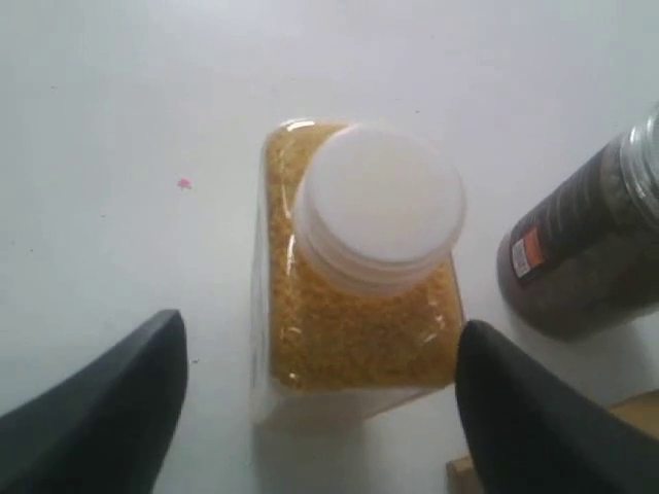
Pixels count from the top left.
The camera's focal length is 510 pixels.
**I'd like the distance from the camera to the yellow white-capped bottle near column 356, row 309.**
12.6 centimetres.

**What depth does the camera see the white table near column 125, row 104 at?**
30.0 centimetres.

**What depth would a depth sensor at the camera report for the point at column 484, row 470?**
10.5 centimetres.

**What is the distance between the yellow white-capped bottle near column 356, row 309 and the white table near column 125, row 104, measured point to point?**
23.4 centimetres.

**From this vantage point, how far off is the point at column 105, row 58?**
31.4 centimetres.

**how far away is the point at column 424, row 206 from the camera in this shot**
11.4 centimetres.

